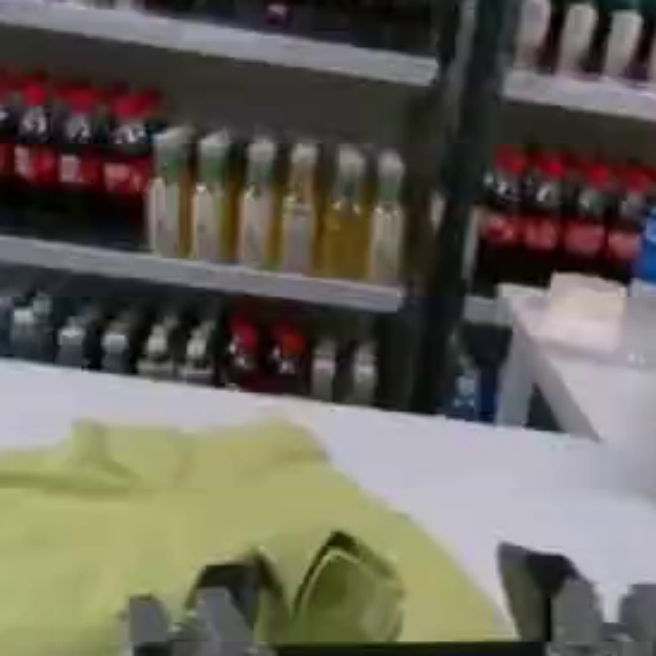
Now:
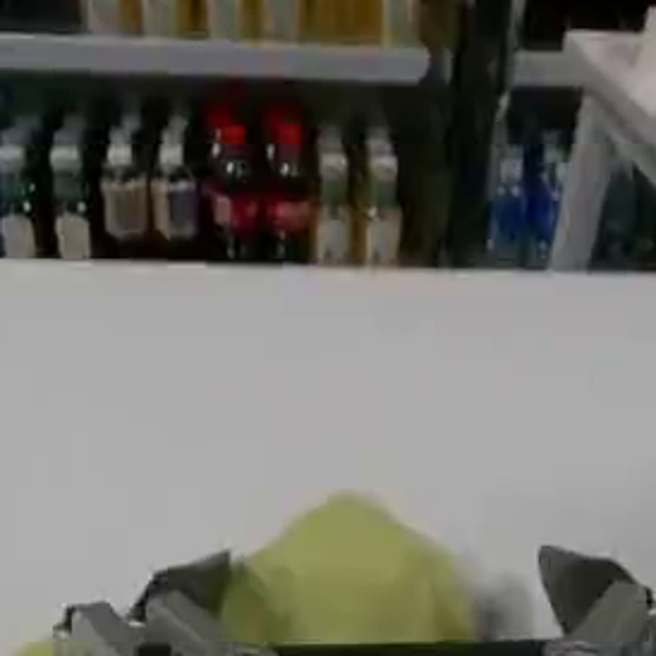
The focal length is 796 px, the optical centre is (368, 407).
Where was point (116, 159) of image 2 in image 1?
[154, 346]
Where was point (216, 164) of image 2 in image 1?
[231, 357]
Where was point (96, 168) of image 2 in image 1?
[138, 351]
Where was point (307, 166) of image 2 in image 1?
[303, 366]
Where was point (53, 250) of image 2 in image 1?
hidden
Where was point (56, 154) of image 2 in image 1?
[108, 337]
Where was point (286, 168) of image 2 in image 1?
[285, 366]
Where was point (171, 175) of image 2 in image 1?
[195, 362]
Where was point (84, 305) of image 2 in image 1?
[113, 395]
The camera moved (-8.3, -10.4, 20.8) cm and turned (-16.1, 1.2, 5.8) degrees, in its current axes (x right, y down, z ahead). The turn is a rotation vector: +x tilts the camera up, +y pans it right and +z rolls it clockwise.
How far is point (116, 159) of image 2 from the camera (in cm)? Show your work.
Match in image 1: (154, 346)
Lens distortion: small
With the camera's turn undone = (154, 346) rotated by (16.1, -1.2, -5.8) degrees = (105, 134)
Shift in y = 134 - 159 = -25 px
Pixels from centre = 134 - 407 = -273 px
Depth = (focal length · move down - pixels from centre · move ahead) / shift = (796 · (-10.4) - (-273) · 20.8) / (-25) = (-8278.4 - (-5678.4)) / (-25) = -2600 / (-25) = 104.0 cm
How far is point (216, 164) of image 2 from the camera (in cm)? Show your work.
Match in image 1: (231, 357)
Lens distortion: small
With the camera's turn undone = (231, 357) rotated by (16.1, -1.2, -5.8) degrees = (189, 138)
Shift in x = 189 - 216 = -27 px
Pixels from centre = 189 - 368 = -179 px
Depth = (focal length · move right - pixels from centre · move ahead) / shift = (796 · (-8.3) - (-179) · 20.8) / (-27) = (-6606.8 - (-3723.2)) / (-27) = -2883.6 / (-27) = 106.8 cm
